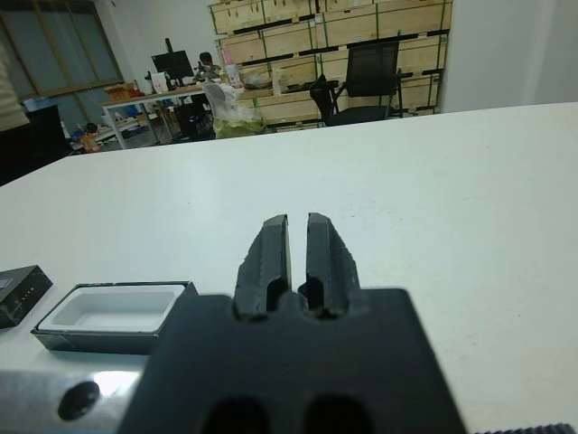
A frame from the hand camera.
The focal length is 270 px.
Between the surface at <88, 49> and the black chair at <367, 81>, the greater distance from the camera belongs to the surface at <88, 49>.
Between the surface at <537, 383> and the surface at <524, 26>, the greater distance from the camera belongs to the surface at <524, 26>.
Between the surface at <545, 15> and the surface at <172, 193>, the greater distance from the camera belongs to the surface at <545, 15>.
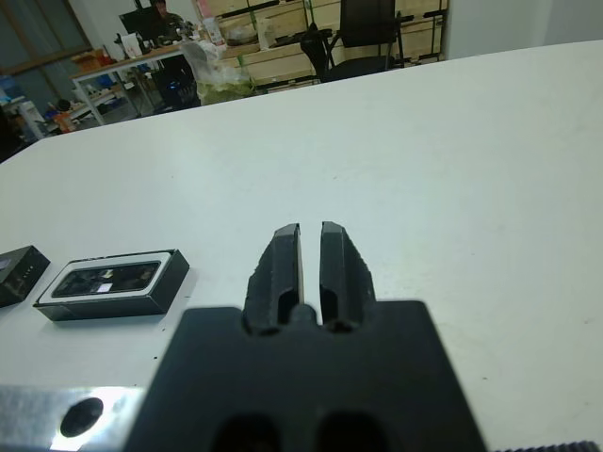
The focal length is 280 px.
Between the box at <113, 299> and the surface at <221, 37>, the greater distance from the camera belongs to the surface at <221, 37>.
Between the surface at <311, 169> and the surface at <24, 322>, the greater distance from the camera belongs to the surface at <311, 169>.
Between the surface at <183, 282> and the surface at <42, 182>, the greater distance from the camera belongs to the surface at <42, 182>.
